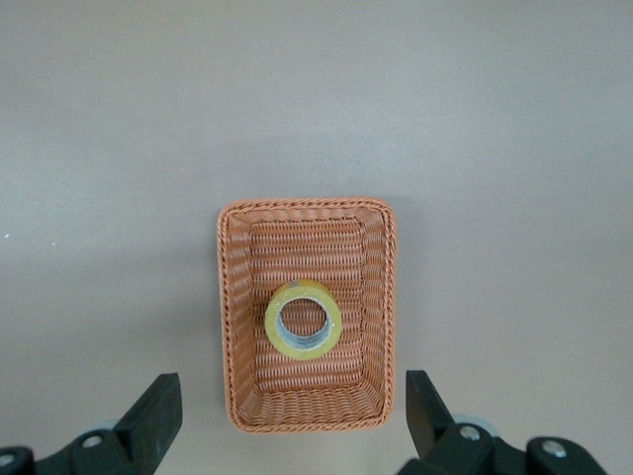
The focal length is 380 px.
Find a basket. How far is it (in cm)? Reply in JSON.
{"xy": [332, 241], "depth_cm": 57.3}
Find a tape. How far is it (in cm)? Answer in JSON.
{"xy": [300, 346], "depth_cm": 56.3}
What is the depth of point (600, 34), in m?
0.545
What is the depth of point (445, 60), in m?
0.546
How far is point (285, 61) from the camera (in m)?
0.541
